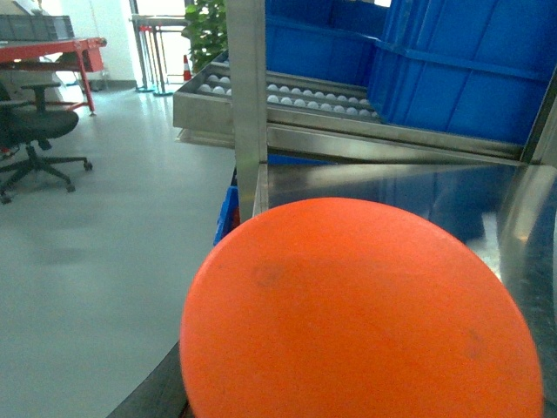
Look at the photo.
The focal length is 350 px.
[request] Which is closer to the camera if you compare the point at (394, 71) and the point located at (357, 314)?
[reply] The point located at (357, 314)
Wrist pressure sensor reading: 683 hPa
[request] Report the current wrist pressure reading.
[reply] The wrist pressure reading is 683 hPa.
[request] What distance separates the point at (257, 34) from the camera?
[reply] Around 60.1 cm
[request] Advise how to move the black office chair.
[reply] Roll it gently on its casters.
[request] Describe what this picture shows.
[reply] A smooth, rounded orange object fills the foreground over a shiny metal surface, with blue bins, a metal roller rack, a black chair and a red table behind it on a grey floor.
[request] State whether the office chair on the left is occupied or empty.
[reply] Empty
[request] Give me the depth of the point at (481, 334).
[reply] Around 6.3 cm
